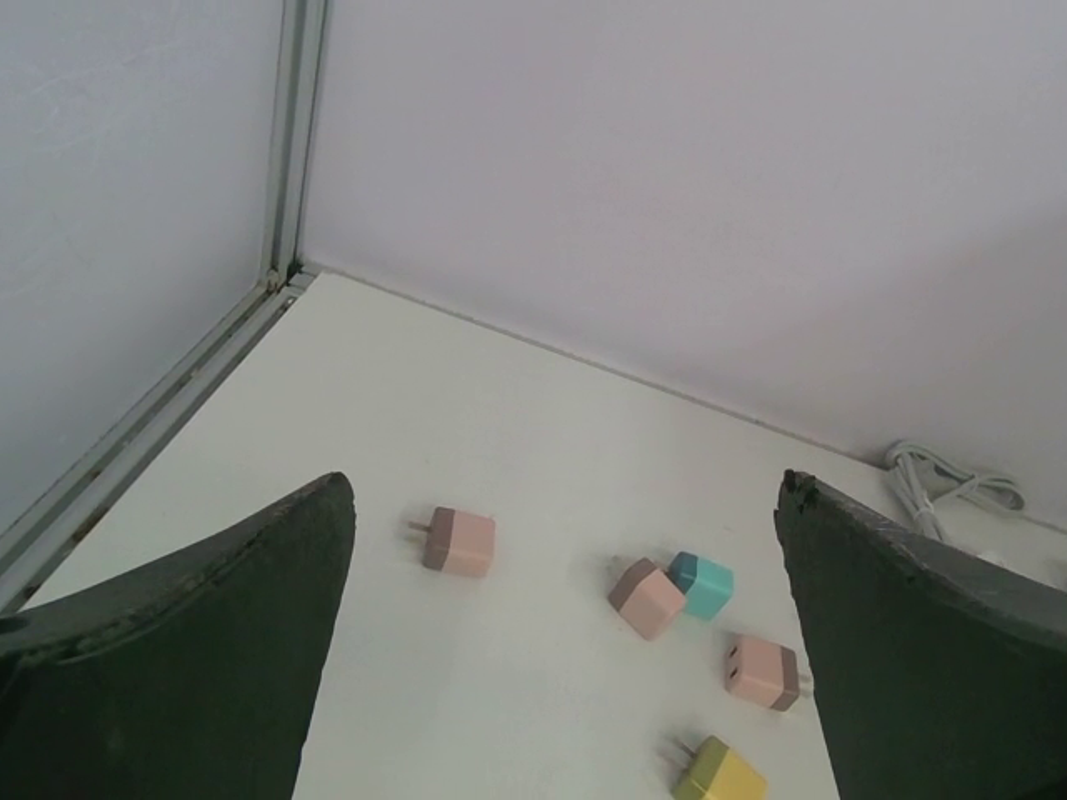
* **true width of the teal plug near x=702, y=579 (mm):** 48
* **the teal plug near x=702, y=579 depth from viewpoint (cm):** 53
